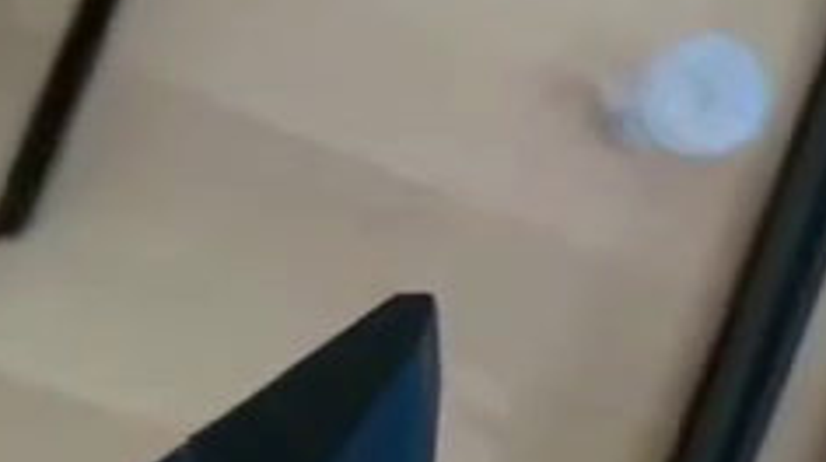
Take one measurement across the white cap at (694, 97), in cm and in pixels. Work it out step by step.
Physical size ≈ 3.1 cm
Endpoints: (694, 40), (694, 155)
Apparent size = 155 − 40 = 115 px
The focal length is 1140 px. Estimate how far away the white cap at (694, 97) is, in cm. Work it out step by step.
Depth = focal length × physical size / apparent size = 1140 × 3.1 / 115 = 30.7 cm
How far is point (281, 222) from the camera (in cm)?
33.9
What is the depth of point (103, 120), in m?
0.328
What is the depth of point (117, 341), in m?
0.330
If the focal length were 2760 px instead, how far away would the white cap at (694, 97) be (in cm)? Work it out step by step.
Depth = focal length × physical size / apparent size = 2760 × 3.1 / 115 = 74.4 cm
